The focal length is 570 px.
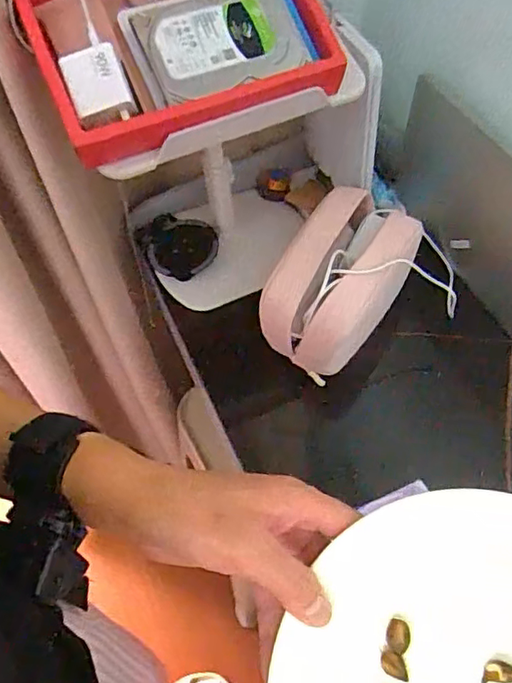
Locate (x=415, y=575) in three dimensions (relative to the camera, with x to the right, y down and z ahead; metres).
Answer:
(0.086, 0.126, 0.304)

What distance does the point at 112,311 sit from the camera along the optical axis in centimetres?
86.5

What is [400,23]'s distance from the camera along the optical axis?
706mm

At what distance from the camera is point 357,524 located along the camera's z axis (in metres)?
0.301

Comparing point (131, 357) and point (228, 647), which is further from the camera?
point (228, 647)

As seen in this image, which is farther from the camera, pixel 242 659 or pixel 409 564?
pixel 242 659

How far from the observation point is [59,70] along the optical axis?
19.75 inches

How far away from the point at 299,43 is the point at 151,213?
1.155ft

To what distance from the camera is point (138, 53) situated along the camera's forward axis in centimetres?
52.9

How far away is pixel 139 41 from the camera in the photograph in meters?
0.524

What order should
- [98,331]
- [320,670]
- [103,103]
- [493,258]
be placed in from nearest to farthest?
1. [320,670]
2. [103,103]
3. [493,258]
4. [98,331]

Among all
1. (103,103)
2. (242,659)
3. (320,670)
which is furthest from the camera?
(242,659)

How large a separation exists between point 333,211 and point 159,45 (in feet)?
0.865

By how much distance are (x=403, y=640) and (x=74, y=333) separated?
2.288ft

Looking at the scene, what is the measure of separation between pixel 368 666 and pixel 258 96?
0.458 meters

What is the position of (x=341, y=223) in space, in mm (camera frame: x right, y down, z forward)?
(103, -142, 673)

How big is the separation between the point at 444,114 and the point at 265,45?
275 mm

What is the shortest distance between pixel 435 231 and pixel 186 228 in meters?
0.350

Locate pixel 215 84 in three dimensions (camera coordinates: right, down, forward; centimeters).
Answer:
(-3.6, -23.3, 51.5)

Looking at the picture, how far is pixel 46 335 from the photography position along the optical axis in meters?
0.862

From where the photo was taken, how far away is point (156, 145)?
0.521 meters

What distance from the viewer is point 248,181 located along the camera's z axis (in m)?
0.854

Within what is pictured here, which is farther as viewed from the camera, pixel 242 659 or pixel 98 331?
pixel 242 659
